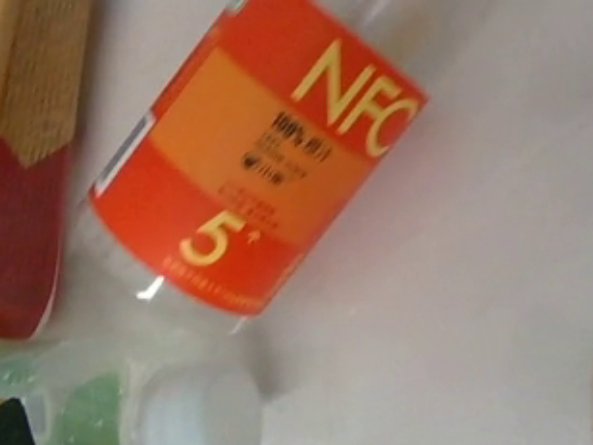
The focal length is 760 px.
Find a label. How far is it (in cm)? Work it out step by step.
Pixel: (282, 112)
Opposite edges: (156, 274), (346, 29)
Size in pixels = sqrt((346 - 156)^2 + (274 - 29)^2) = 310 px
True size ≈ 7.4 cm
Distance from the camera = focal length * true size / size in pixels = 760 * 7.4 / 310 = 18.1 cm
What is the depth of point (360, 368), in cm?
22.3
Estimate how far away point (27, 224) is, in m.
0.246
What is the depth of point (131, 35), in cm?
27.4
